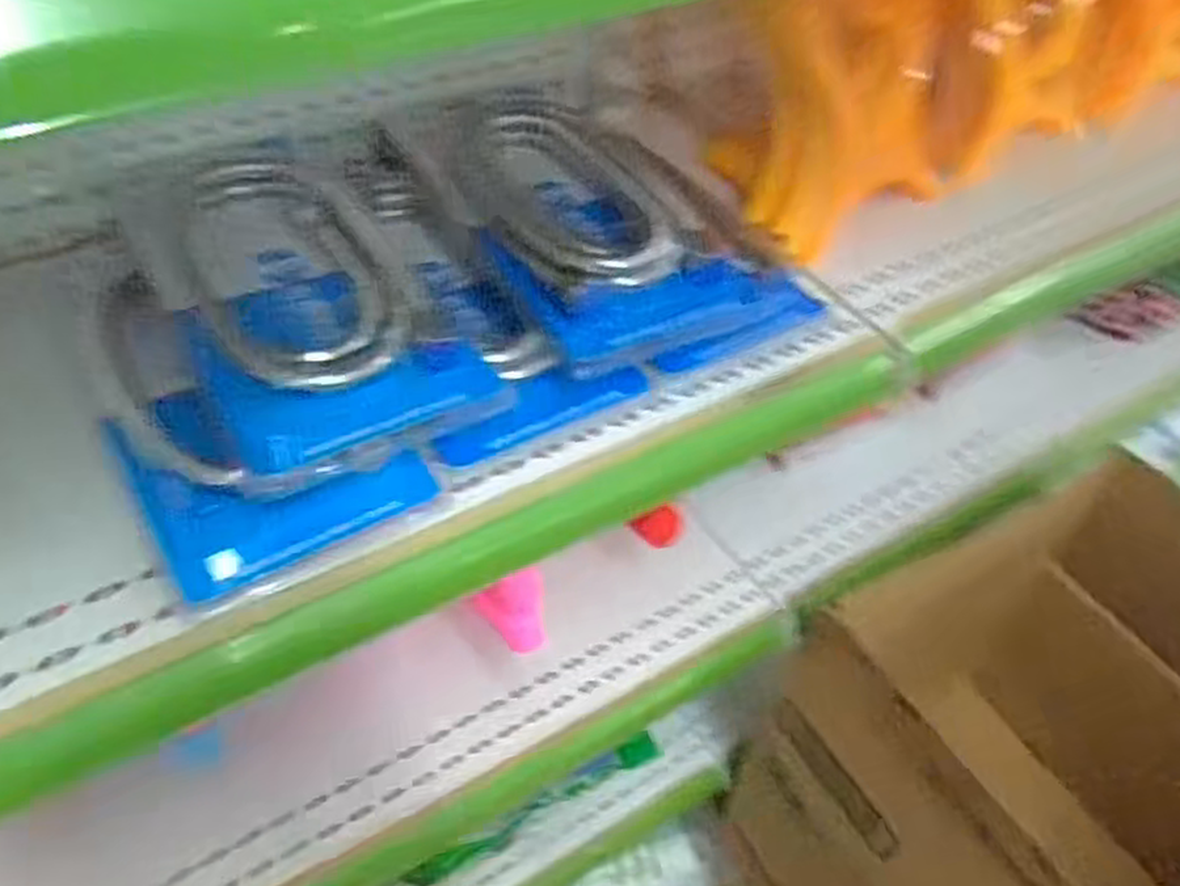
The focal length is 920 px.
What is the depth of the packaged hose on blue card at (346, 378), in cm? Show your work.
Edges: (119, 381), (505, 383)
True size ≈ 22.0 cm
Apparent size = √((505 − 119)² + (383 − 381)²) = 386 px
Depth = focal length × true size / apparent size = 920 × 22.0 / 386 = 52.4 cm
